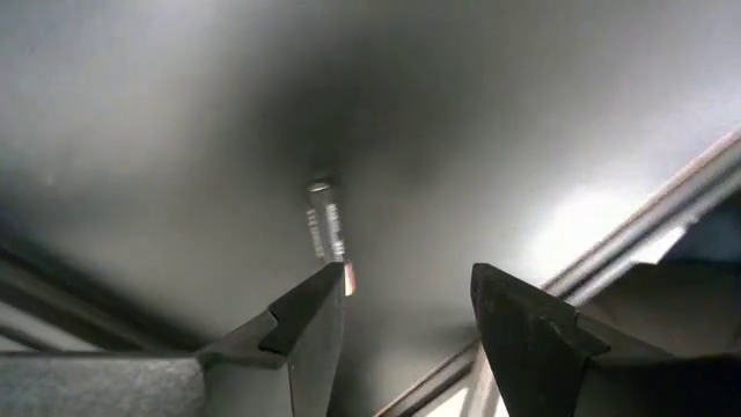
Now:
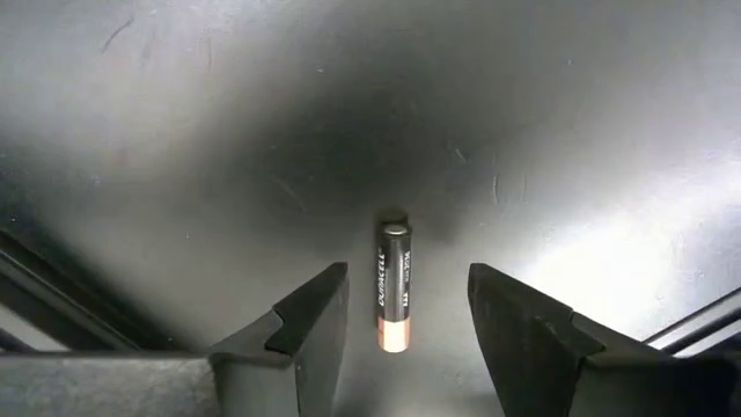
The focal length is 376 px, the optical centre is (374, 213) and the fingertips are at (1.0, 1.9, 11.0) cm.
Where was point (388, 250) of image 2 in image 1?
[314, 207]
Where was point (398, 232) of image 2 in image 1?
[320, 188]
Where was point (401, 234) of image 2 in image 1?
[323, 189]
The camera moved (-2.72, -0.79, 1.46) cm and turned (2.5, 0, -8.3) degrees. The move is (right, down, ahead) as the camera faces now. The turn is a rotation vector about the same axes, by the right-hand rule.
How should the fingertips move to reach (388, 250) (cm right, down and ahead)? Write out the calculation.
In image 1: (314, 207)
Lens distortion: small
Without the rotation = (314, 207) rotated by (-2.5, 0, 8.3) degrees = (314, 215)
Shift in x = 314 - 388 = -74 px
Pixels from centre = 314 - 374 = -60 px
Depth = (focal length * move right - pixels from centre * move ahead) / shift = (376 * (-2.72) - (-60) * 1.46) / (-74) = (-1022.72 - (-87.6)) / (-74) = -935.12 / (-74) = 12.6 cm
Right of the camera = (x - centre x) * depth / focal length = (388 - 374) * 12.6 / 376 = 0.5 cm
Down from the camera = (y - centre y) * depth / focal length = (250 - 213) * 12.6 / 376 = 1.2 cm
From the fingertips = (right, down, depth) - fingertips = (0.5, 1.2, 12.6) - (1.0, 1.9, 11.0) = (-0.5, -0.7, 1.6) cm
Between the fingers? no
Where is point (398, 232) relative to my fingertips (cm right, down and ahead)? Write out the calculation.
In image 1: (320, 188)
Lens distortion: small
Without the rotation = (320, 188) rotated by (-2.5, 0, 8.3) degrees = (323, 197)
Shift in x = 323 - 398 = -75 px
Pixels from centre = 323 - 374 = -51 px
Depth = (focal length * move right - pixels from centre * move ahead) / shift = (376 * (-2.72) - (-51) * 1.46) / (-75) = (-1022.72 - (-74.46)) / (-75) = -948.26 / (-75) = 12.6 cm
Right of the camera = (x - centre x) * depth / focal length = (398 - 374) * 12.6 / 376 = 0.8 cm
Down from the camera = (y - centre y) * depth / focal length = (232 - 213) * 12.6 / 376 = 0.6 cm
From the fingertips = (right, down, depth) - fingertips = (0.8, 0.6, 12.6) - (1.0, 1.9, 11.0) = (-0.2, -1.3, 1.6) cm
Between the fingers? no
